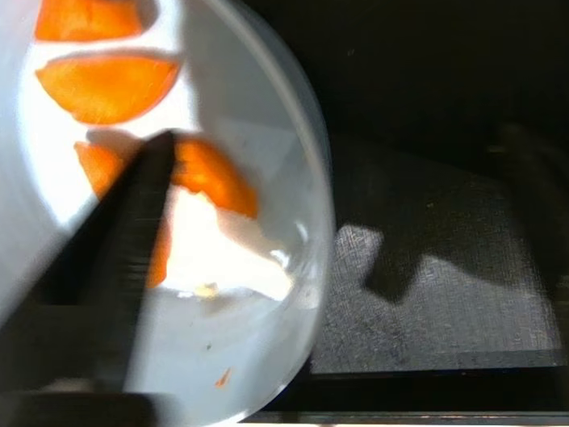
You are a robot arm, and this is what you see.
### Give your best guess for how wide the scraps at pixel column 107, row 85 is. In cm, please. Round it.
2 centimeters

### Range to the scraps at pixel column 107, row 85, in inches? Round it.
5 inches

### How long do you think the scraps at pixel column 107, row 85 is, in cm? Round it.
3 centimeters

